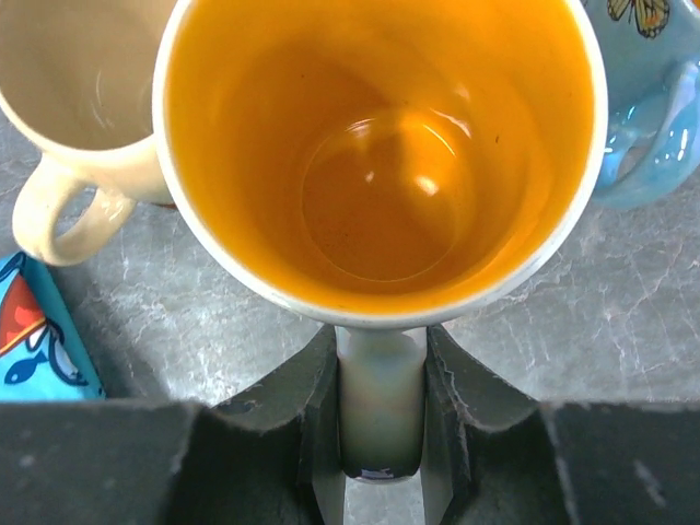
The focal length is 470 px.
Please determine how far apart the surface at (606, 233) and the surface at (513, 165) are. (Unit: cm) 16.1
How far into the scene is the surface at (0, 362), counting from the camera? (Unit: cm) 23.3
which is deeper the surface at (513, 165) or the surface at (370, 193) surface at (370, 193)
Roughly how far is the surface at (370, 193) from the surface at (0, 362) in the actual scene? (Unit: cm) 19.8
